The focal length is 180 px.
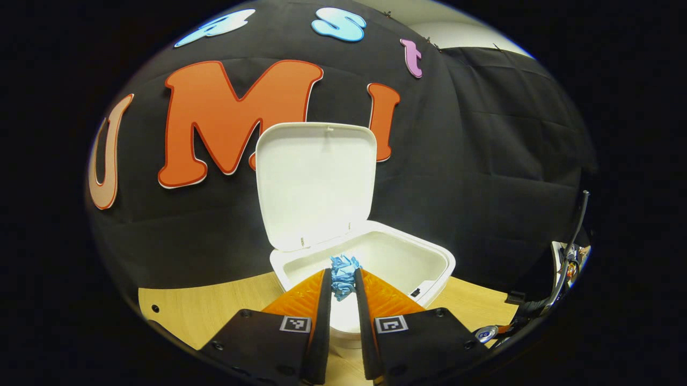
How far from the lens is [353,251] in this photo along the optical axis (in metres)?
0.33

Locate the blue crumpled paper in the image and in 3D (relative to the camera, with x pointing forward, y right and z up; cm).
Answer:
(343, 274), at (14.1, 0.1, -7.9)

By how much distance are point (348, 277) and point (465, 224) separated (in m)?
0.66

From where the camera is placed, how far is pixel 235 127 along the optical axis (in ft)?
0.93

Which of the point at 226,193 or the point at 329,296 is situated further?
the point at 226,193

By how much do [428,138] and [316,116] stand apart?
495 millimetres

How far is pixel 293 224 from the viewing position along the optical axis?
254 millimetres

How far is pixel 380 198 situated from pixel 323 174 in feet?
1.51

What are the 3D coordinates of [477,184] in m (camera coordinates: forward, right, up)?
(0.521, 0.526, 0.060)

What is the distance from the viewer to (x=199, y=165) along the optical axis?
0.26 m

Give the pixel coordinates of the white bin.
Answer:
(429,257)

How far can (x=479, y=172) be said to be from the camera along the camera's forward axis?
51.1 cm

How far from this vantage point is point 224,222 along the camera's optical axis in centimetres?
34.3

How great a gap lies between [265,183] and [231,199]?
0.677 ft

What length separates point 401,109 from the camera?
56.0 centimetres

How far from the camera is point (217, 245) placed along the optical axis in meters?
0.34

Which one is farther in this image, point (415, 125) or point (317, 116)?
point (415, 125)

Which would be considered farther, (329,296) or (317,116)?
(317,116)

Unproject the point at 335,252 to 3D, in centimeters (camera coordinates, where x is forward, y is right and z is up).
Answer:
(29.1, -1.4, -11.2)

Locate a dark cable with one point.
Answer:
[574, 236]
